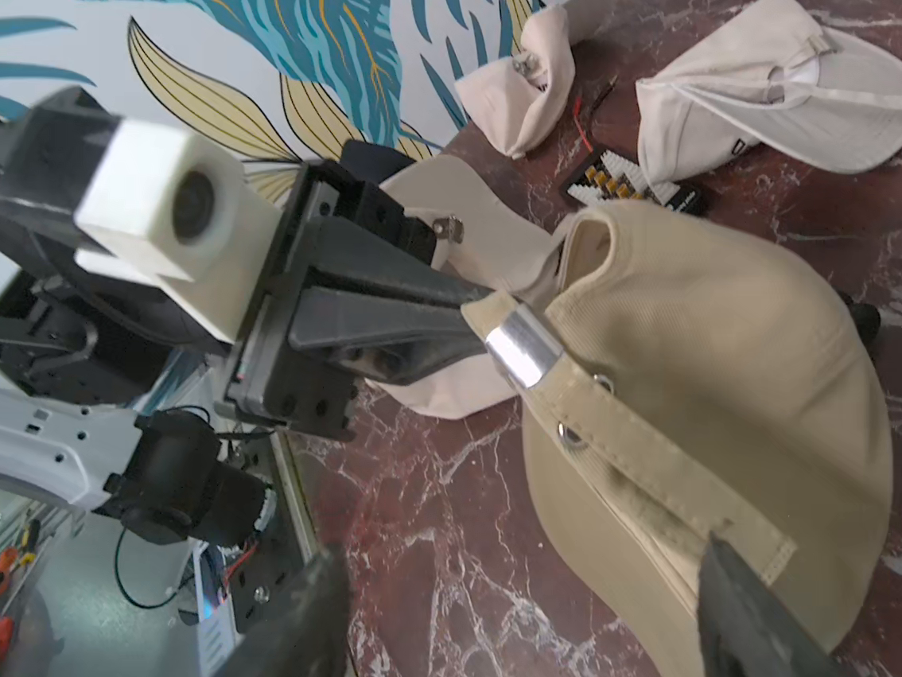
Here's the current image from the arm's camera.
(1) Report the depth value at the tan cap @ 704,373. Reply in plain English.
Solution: It's about 17.3 centimetres away.
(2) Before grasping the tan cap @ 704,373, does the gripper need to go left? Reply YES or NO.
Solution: NO
